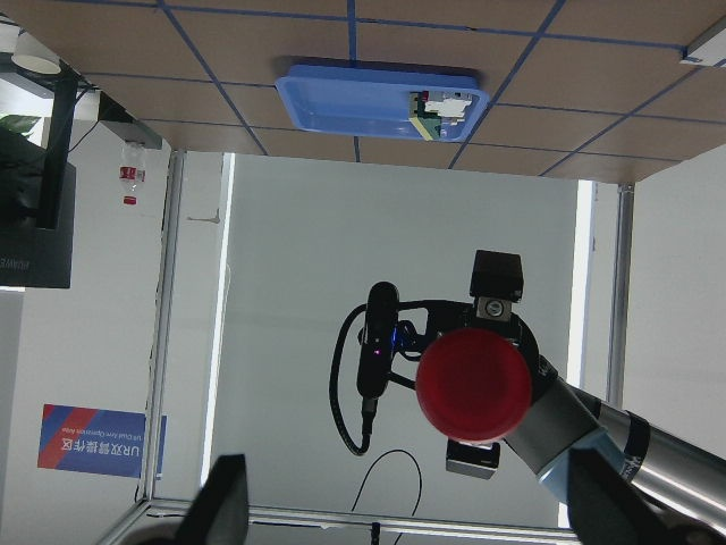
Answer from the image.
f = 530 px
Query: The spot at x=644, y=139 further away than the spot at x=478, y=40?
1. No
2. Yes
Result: 2
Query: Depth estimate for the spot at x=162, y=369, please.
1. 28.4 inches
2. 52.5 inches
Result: 2
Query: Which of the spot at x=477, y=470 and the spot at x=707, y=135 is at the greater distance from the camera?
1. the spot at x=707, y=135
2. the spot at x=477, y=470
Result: 1
